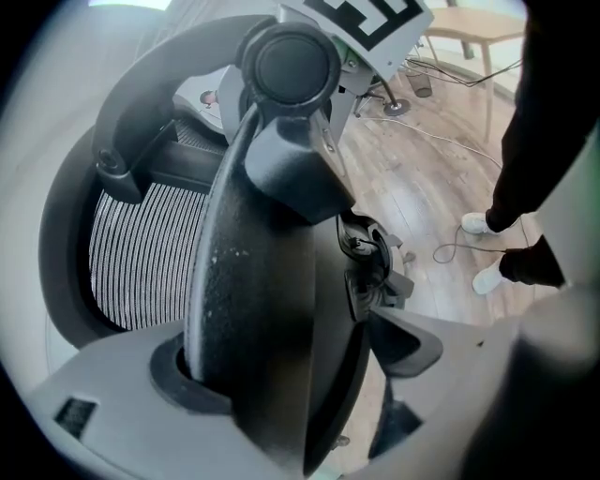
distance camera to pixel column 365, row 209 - 103.8 cm
